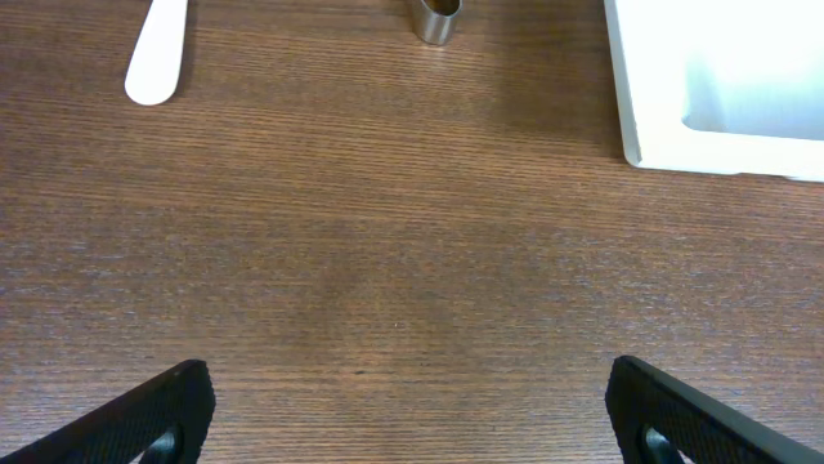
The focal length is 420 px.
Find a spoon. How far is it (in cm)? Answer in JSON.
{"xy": [152, 72], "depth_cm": 19.2}
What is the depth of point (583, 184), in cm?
19.8
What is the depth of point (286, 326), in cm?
16.8
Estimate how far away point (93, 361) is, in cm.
15.9
